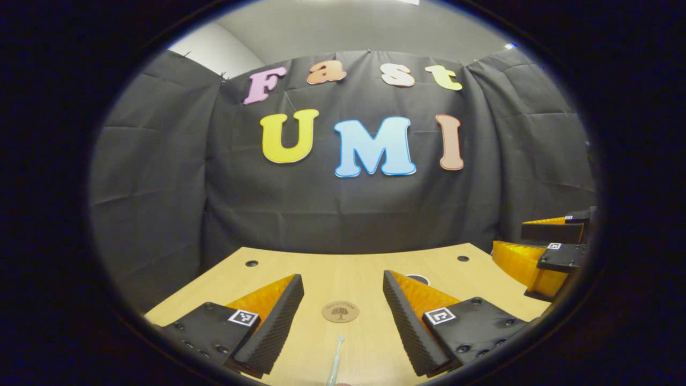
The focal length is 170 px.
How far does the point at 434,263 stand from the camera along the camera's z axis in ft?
1.97

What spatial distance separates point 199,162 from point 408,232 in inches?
58.86

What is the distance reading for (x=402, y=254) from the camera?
2.370 feet

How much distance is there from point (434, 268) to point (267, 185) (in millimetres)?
990

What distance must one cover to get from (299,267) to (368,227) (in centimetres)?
43.1

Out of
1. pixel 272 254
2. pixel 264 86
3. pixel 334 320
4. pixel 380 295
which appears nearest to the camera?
pixel 334 320

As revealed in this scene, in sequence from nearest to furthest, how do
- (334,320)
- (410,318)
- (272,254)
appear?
(410,318)
(334,320)
(272,254)

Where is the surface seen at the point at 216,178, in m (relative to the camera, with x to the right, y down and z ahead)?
(-0.933, -0.162, 1.009)

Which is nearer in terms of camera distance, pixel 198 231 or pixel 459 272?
pixel 459 272

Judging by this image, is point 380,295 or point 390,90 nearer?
point 380,295

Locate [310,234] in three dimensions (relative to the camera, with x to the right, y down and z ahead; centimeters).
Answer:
(-18.4, 23.3, 93.4)

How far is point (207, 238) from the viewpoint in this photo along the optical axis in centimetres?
96.7

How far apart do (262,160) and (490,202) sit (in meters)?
1.44

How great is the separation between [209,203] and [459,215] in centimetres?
170.3

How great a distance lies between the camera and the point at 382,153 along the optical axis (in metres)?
0.86

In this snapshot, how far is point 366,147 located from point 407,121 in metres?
0.29

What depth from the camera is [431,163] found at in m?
0.81

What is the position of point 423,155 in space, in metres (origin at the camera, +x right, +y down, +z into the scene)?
(0.426, -0.255, 0.816)

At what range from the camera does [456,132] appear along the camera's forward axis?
2.524ft

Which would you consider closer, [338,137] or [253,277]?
[253,277]

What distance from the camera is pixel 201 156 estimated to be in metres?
0.92

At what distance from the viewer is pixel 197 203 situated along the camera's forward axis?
87.7 cm

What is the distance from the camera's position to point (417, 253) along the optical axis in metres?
0.72
